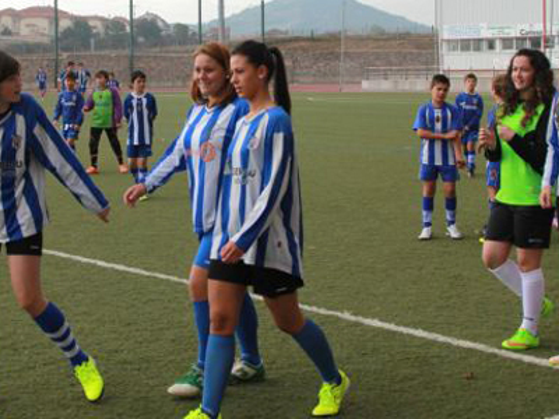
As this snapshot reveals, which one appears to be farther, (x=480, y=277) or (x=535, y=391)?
(x=480, y=277)

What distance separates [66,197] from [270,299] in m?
9.56

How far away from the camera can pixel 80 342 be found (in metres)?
6.47

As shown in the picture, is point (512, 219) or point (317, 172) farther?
point (317, 172)

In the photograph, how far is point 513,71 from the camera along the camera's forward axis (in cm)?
636

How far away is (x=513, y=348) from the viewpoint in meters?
6.34

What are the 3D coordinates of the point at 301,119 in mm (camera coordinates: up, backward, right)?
(2823, -32713, 676)

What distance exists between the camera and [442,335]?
6.66 m

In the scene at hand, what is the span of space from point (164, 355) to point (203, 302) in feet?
3.28

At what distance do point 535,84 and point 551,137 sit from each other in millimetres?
531

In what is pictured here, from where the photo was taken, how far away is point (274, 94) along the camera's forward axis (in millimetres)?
4718

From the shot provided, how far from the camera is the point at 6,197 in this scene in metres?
5.19

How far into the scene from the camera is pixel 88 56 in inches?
3031

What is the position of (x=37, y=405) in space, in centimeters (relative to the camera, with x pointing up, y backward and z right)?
(-100, -526, -123)

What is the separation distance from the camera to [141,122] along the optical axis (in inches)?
640

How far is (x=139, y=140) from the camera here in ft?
52.8

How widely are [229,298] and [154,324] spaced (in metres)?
2.42

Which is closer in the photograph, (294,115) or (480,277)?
(480,277)

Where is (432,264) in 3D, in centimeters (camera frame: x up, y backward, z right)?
(-48, -919, 134)

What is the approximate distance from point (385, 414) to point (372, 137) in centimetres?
2003

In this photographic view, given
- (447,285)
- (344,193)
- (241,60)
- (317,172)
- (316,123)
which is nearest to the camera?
(241,60)

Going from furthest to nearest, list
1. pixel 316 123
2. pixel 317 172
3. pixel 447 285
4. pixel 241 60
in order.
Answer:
1. pixel 316 123
2. pixel 317 172
3. pixel 447 285
4. pixel 241 60

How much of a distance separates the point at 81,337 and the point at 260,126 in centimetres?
263
